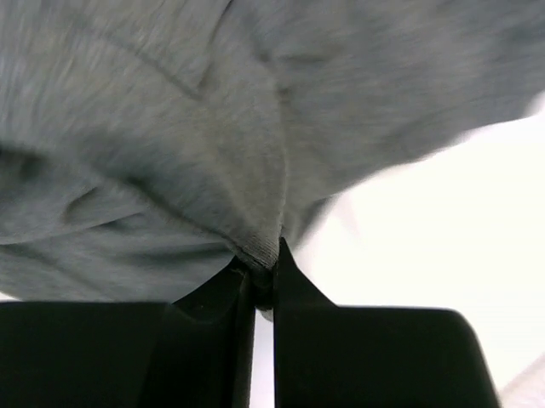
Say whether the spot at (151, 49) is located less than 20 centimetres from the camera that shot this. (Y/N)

Y.

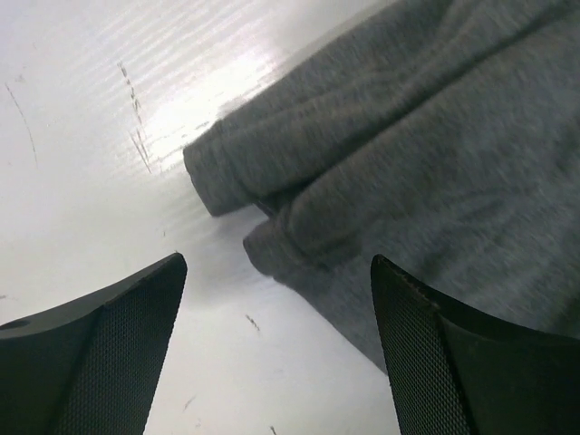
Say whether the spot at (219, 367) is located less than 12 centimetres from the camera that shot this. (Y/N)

N.

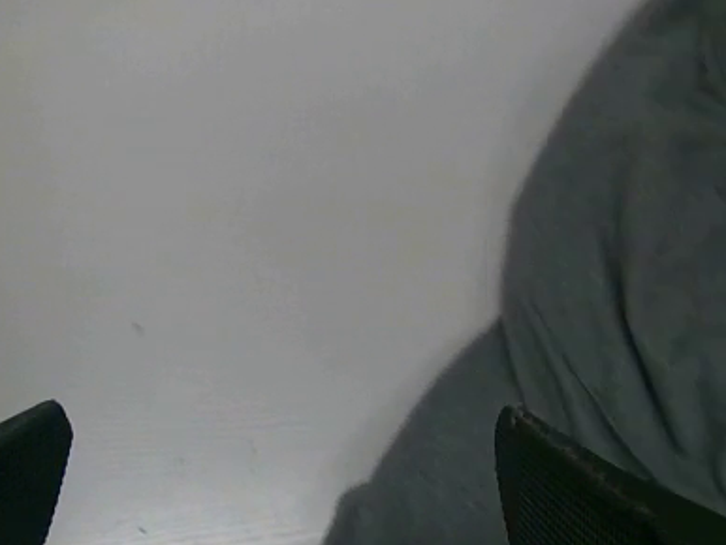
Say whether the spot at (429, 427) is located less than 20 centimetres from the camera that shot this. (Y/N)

N.

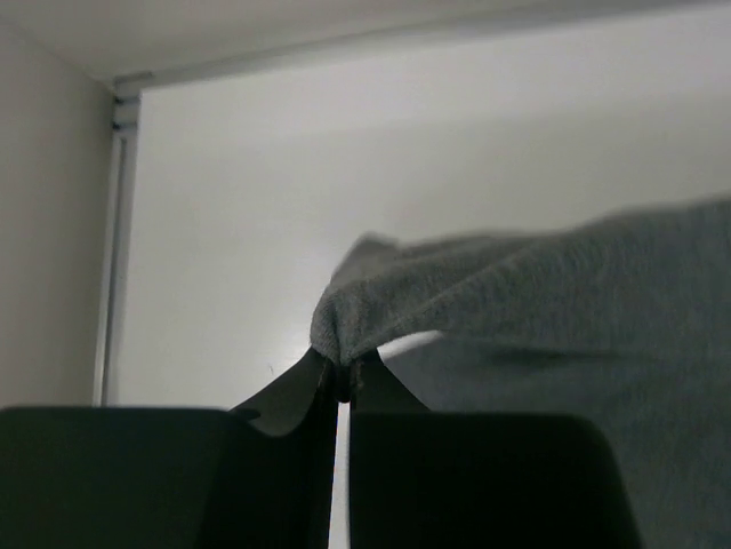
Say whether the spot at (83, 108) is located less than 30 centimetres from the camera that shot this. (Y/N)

N.

